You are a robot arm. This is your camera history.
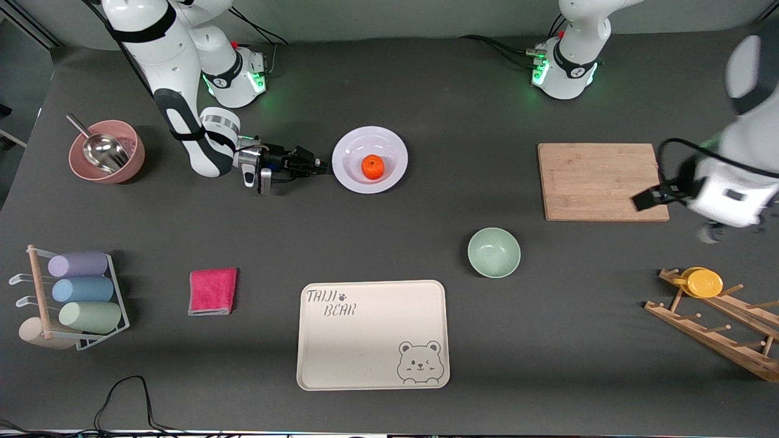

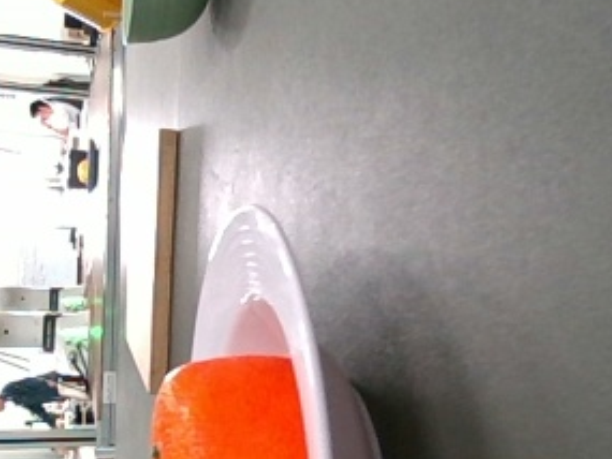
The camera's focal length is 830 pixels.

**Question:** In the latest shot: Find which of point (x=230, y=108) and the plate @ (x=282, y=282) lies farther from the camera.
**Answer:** Point (x=230, y=108).

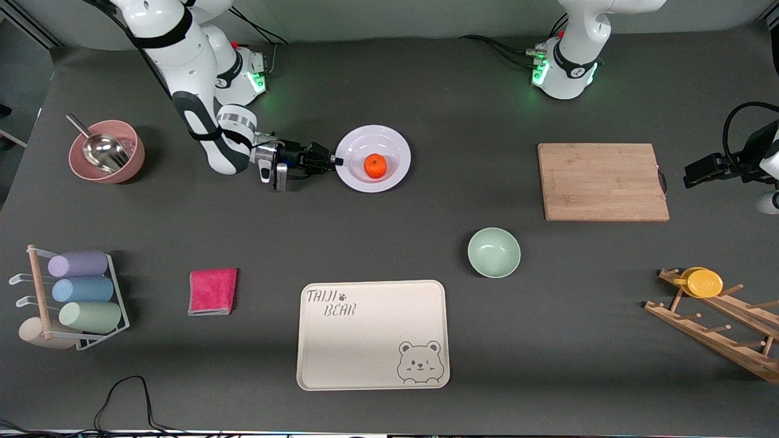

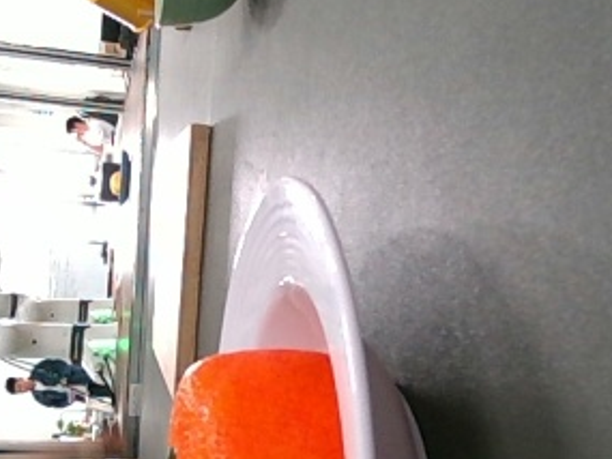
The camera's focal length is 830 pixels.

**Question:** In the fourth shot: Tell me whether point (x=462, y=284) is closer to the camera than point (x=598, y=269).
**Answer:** No.

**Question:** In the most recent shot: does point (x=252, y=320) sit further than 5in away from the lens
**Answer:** Yes.

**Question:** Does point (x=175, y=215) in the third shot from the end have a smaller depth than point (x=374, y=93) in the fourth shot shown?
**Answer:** No.

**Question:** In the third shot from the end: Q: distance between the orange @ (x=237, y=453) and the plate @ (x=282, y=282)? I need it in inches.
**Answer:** 1.7in.

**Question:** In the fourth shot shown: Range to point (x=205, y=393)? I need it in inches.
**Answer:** 8.5in.

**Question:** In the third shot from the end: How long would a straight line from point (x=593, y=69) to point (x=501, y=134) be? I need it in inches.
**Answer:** 1.3in.

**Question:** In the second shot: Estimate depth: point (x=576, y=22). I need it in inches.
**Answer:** 6.3in.

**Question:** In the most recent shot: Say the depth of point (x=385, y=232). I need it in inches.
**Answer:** 10.1in.

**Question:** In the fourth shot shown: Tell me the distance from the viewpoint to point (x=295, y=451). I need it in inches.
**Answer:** 7.8in.

